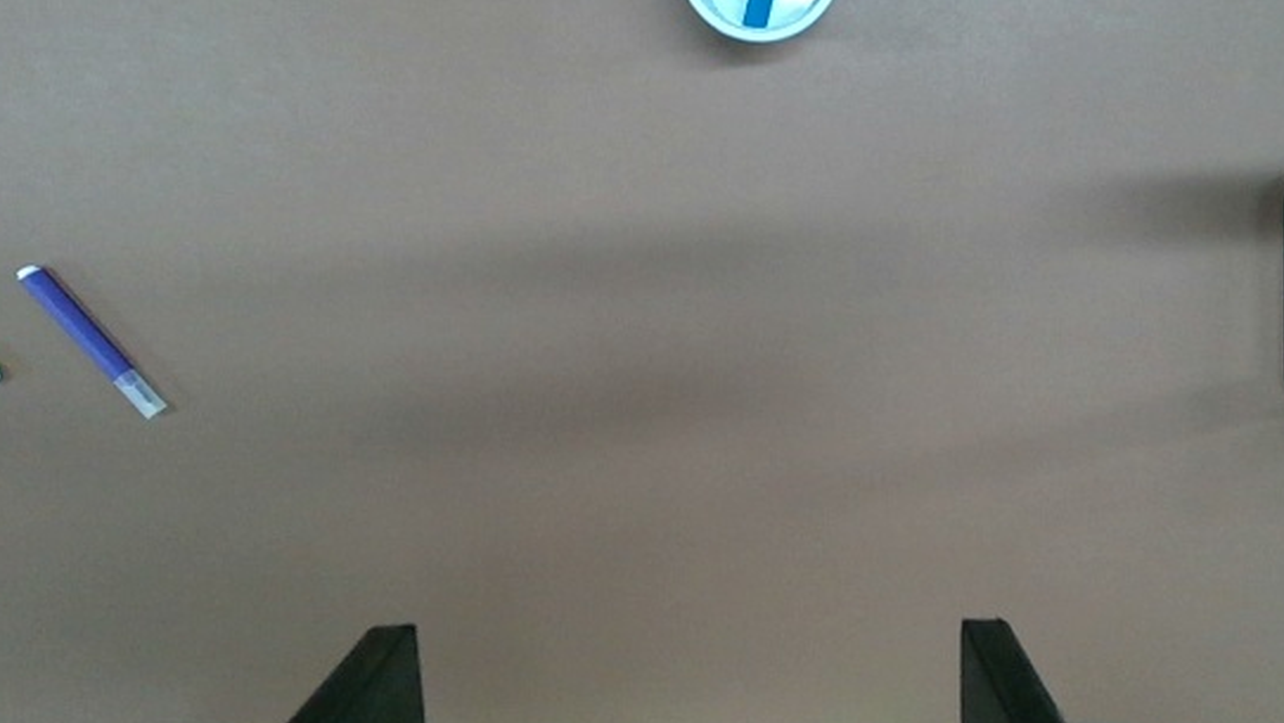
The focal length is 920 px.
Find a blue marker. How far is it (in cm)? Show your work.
Pixel: (53, 297)
Opposite edges: (27, 268), (158, 414)
Apparent size = sqrt((158 - 27)**2 + (414 - 268)**2) = 196 px
Actual size ~ 13.3 cm
Distance = focal length * actual size / apparent size = 920 * 13.3 / 196 = 62.4 cm
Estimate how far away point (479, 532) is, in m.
0.678
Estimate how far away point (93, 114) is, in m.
0.620
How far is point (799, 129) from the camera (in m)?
0.604
